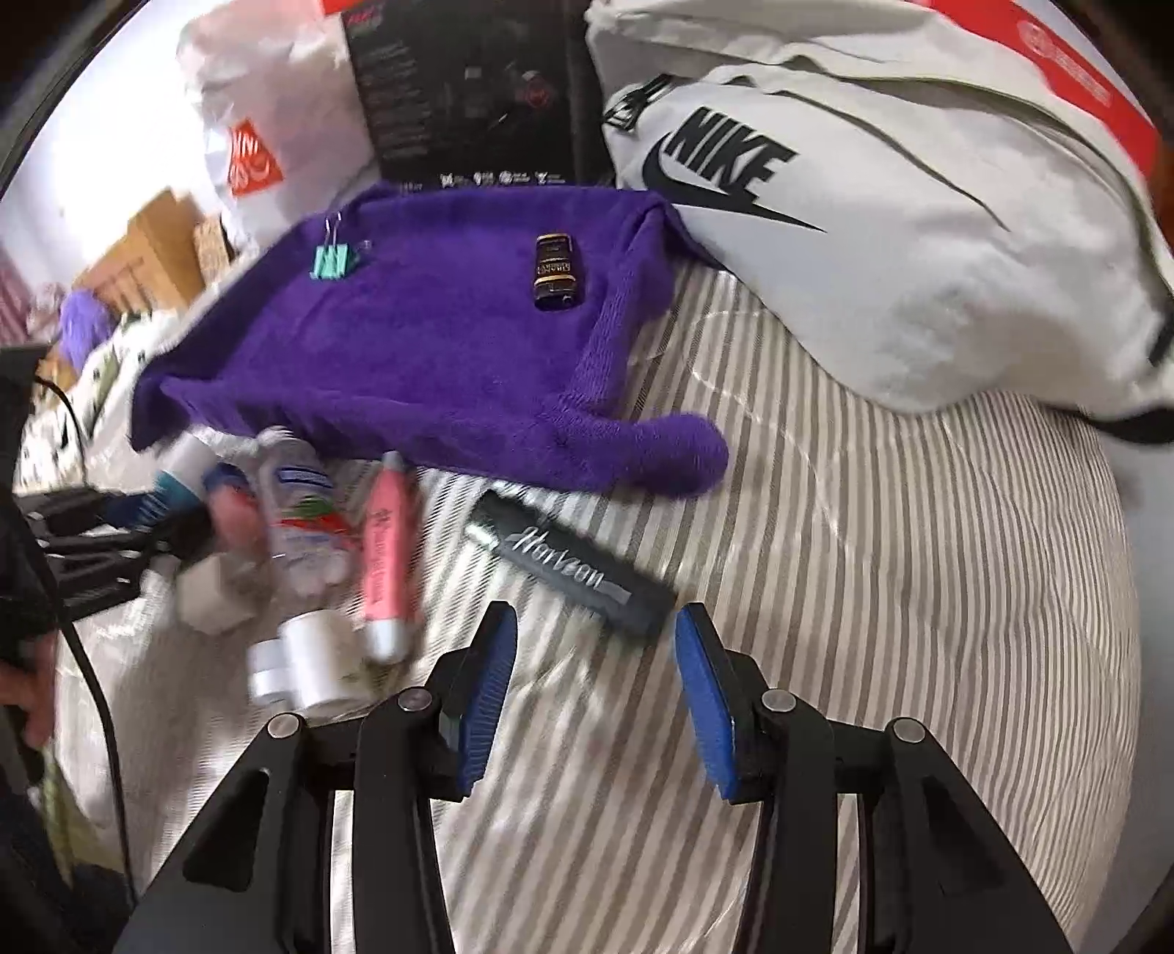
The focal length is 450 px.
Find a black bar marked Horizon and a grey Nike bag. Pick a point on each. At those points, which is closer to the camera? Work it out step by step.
Black bar marked Horizon: at (573, 565), depth ~ 15.0 cm
Grey Nike bag: at (880, 219), depth ~ 12.6 cm
Compare the depths: 12.6 < 15.0
Closer: grey Nike bag
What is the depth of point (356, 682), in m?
0.12
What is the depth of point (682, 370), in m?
0.21
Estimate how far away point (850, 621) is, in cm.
14.4
